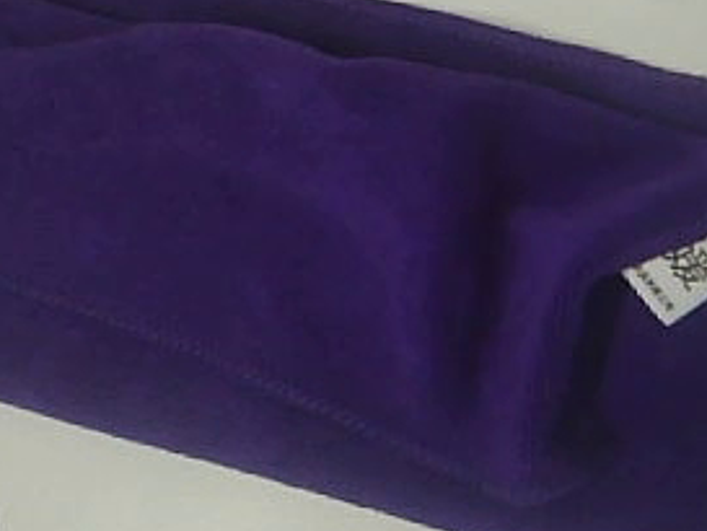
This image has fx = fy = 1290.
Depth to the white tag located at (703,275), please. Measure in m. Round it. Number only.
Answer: 0.29
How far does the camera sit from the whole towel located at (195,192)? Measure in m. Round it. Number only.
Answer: 0.32
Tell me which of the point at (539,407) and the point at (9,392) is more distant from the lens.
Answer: point at (9,392)
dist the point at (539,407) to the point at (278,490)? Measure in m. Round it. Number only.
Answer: 0.07
